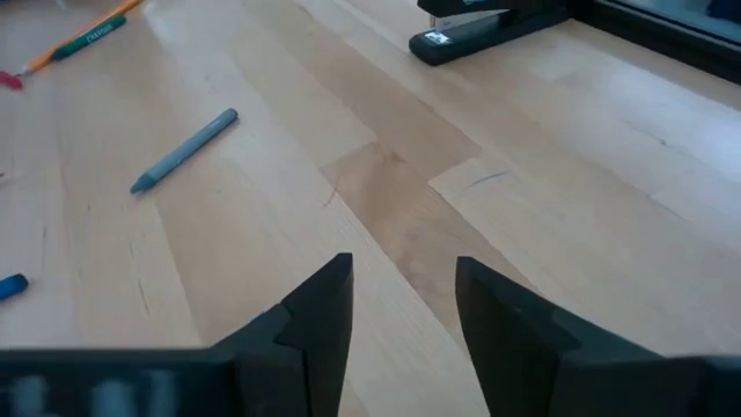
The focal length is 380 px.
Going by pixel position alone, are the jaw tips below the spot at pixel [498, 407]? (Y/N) N
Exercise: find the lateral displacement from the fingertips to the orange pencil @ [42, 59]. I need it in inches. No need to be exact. 12 inches left
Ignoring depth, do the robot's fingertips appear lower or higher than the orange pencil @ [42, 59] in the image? lower
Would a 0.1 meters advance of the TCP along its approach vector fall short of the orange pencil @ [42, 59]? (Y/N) Y
